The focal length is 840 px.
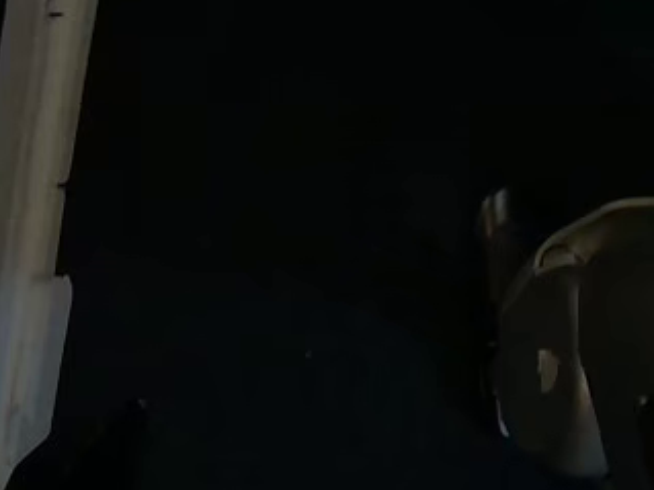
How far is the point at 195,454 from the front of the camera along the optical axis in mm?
618

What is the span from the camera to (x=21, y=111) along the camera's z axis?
57.3 centimetres

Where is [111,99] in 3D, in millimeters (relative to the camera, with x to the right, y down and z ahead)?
(-149, -100, 587)

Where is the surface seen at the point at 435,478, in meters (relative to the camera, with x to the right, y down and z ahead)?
(0.084, 0.181, 0.623)

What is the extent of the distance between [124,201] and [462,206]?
0.798 ft

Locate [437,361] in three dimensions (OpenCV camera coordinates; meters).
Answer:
(0.083, 0.088, 0.616)

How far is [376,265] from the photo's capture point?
2.000ft

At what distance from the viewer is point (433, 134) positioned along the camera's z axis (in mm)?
602

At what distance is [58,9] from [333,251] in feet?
0.810

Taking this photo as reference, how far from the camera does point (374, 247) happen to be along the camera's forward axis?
1.996 ft

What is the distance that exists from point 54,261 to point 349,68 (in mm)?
248

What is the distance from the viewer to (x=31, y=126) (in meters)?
0.575

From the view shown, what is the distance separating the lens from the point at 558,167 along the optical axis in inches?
23.95

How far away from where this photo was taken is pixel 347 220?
605 mm

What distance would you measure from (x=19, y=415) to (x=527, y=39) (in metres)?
0.455

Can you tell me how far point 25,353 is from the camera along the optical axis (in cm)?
58.7

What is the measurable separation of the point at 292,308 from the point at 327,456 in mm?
118

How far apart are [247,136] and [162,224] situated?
87mm
